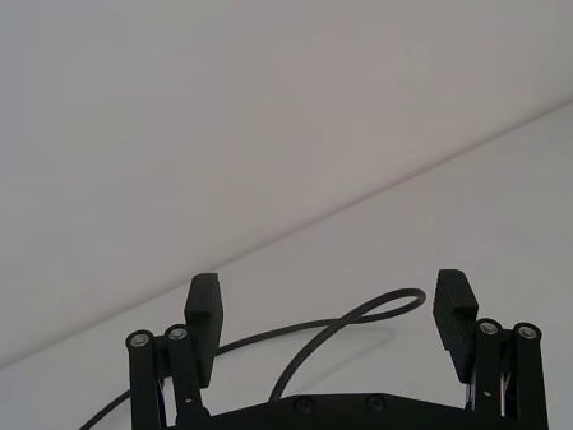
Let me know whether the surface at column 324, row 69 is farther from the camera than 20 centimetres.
Yes.
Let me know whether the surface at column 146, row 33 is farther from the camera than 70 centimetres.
No.
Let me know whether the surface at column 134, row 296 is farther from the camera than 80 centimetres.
No.
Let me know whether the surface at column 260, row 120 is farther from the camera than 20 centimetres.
Yes.
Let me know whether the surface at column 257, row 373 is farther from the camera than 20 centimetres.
Yes.
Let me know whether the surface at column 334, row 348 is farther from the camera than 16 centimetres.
Yes.
